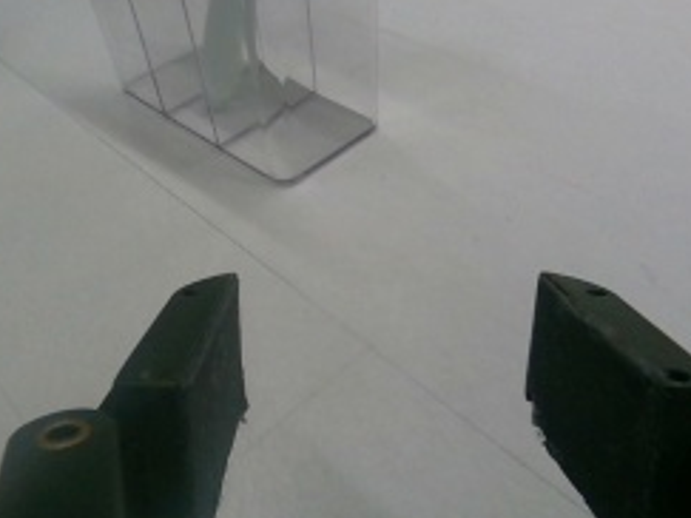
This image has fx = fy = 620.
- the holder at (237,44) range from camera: 21.7 centimetres
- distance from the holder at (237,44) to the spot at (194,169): 6.4 centimetres
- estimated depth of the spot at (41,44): 35.2 centimetres
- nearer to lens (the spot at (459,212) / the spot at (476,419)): the spot at (476,419)
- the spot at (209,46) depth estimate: 23.0 centimetres
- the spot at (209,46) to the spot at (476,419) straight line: 16.2 centimetres
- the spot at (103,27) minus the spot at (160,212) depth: 4.2 centimetres
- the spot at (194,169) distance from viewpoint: 26.2 centimetres
